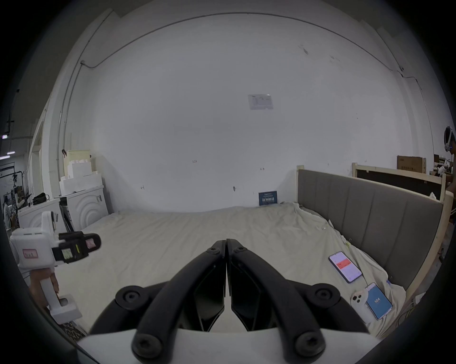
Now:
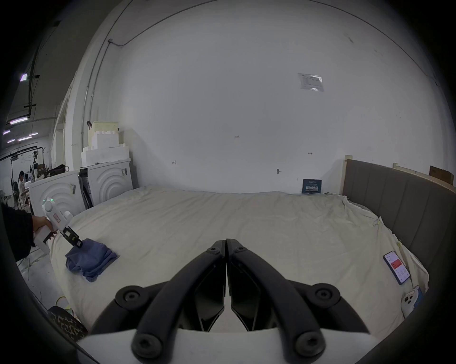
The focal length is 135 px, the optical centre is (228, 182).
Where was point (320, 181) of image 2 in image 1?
[275, 192]
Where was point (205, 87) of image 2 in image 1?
[165, 115]
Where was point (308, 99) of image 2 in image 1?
[258, 119]
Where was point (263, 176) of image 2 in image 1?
[221, 194]
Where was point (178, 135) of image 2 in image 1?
[144, 162]
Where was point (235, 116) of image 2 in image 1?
[192, 142]
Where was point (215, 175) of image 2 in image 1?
[179, 196]
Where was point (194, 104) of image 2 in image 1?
[156, 132]
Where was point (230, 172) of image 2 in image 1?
[192, 193]
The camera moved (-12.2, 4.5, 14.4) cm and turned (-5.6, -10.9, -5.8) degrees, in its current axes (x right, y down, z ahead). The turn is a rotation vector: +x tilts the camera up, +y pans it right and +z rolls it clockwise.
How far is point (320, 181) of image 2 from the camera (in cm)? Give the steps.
Same point in image 1: (275, 192)
Lens distortion: too large to triangulate
Depth by eye ≈ 98.3 cm
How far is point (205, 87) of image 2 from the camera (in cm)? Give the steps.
Same point in image 1: (165, 115)
Lens distortion: too large to triangulate
Depth by eye ≈ 102.9 cm
